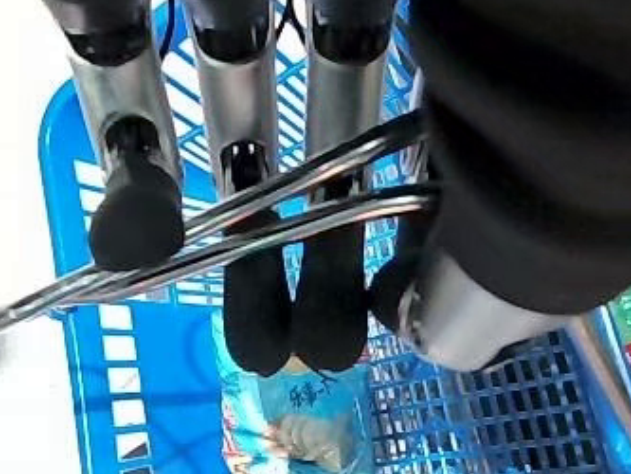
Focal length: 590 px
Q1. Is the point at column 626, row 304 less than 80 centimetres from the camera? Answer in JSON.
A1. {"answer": true}

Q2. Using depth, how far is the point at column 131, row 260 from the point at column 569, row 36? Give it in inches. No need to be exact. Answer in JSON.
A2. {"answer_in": 3}

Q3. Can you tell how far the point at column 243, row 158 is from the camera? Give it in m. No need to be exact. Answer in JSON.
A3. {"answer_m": 0.14}

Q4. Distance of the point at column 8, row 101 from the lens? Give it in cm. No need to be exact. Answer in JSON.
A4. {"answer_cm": 66}

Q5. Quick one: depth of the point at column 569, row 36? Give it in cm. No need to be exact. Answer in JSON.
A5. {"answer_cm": 6}

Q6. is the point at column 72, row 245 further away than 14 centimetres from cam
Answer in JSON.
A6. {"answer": true}

